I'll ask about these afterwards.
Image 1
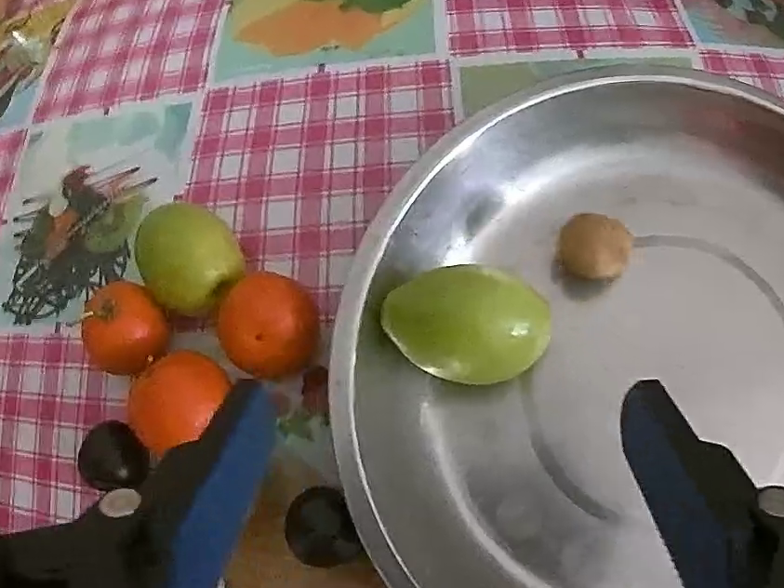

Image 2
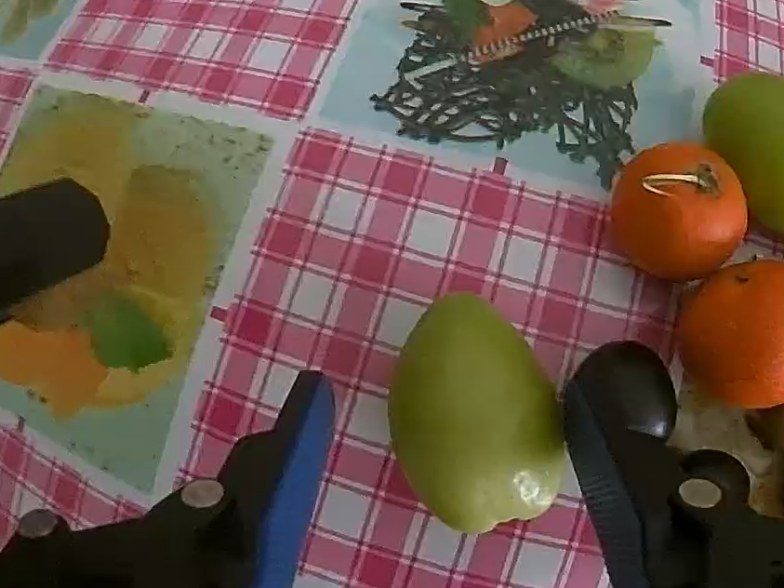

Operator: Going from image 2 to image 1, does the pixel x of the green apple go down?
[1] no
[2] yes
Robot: 2
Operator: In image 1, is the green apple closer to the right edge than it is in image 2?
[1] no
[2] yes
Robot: 1
